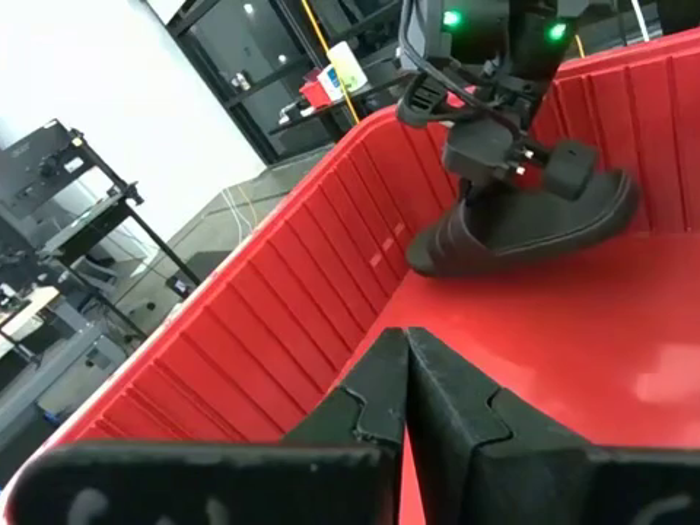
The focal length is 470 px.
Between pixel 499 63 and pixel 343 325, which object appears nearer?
pixel 499 63

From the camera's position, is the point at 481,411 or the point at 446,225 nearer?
the point at 481,411

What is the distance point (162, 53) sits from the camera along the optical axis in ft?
16.158

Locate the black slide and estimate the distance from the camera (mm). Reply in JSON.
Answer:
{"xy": [533, 225], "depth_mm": 455}

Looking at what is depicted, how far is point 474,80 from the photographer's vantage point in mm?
387

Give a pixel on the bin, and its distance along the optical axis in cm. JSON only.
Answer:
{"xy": [315, 277], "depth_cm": 55.0}

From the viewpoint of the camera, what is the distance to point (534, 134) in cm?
50.0

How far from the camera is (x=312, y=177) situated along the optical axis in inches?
21.79

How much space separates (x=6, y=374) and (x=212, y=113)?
331.8cm

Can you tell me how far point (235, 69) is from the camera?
5.290 metres

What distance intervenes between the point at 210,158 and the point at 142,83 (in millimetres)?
976

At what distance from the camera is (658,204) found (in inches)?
18.74

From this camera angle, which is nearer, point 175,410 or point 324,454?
point 324,454

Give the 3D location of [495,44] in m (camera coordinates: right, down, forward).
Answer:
(0.108, -0.161, 0.347)

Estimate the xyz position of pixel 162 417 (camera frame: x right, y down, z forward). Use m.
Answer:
(-0.169, 0.141, 0.428)

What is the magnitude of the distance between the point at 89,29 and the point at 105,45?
172mm

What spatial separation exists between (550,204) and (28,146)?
3267 millimetres

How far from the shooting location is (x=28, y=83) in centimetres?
401.8

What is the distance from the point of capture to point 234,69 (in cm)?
530.3
